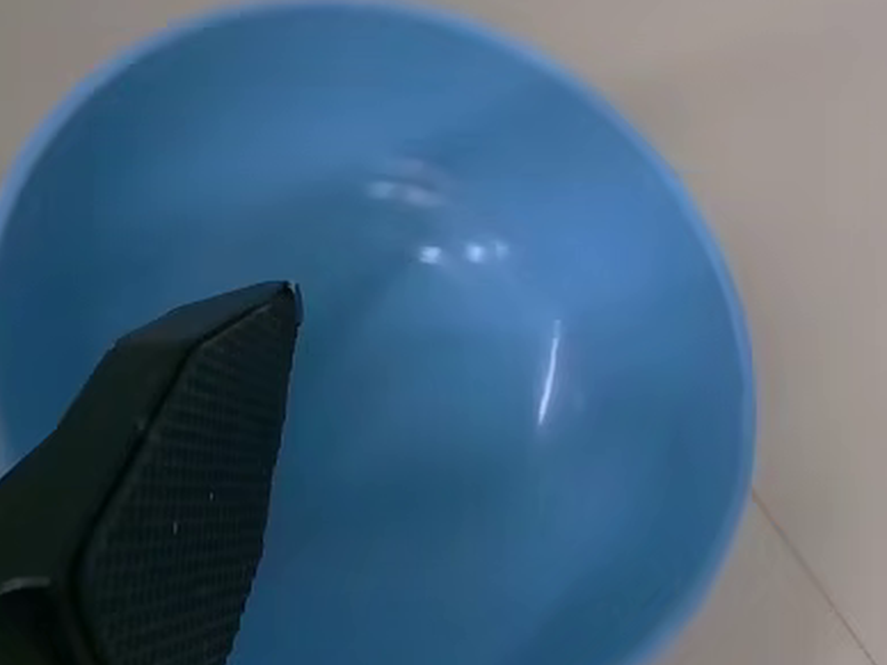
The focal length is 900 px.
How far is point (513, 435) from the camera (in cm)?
21.0
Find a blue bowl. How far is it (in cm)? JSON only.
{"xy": [510, 490], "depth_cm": 20.2}
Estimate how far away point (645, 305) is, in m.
0.217
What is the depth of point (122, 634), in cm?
6.0
